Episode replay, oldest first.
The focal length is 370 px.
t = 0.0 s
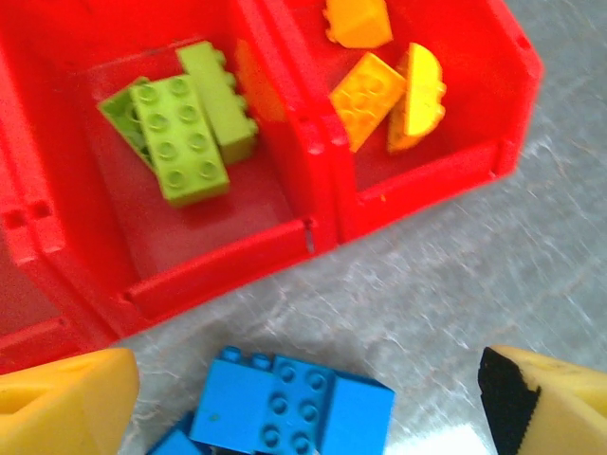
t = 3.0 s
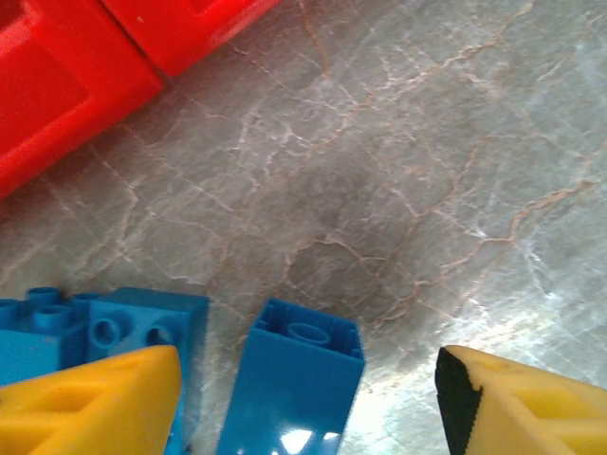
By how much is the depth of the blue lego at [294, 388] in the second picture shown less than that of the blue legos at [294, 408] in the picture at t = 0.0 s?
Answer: 9.8 centimeters.
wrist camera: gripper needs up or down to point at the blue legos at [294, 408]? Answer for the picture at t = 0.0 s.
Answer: Down.
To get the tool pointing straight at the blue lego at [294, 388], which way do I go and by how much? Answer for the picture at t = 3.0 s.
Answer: Left: 0.2 centimeters, down: 0.6 centimeters.
